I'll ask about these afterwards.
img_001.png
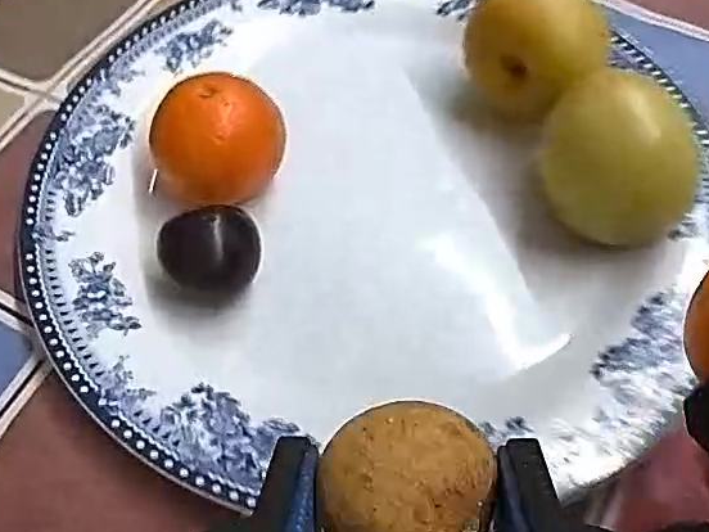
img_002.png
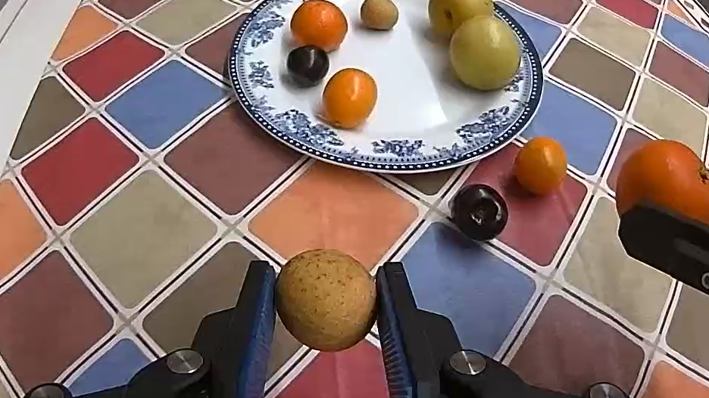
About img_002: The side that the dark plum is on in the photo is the right.
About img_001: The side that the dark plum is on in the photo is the left.
